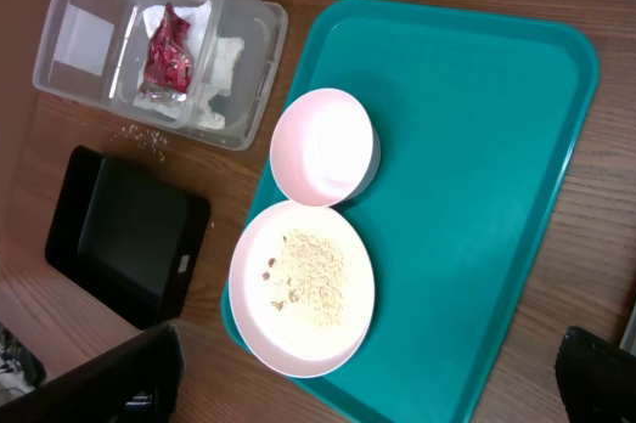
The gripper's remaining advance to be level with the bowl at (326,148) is 13.3 in.
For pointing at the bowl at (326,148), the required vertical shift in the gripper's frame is down.
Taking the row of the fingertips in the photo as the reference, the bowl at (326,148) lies above it.
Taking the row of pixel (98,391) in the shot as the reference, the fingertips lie above it.
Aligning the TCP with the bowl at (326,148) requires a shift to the left.
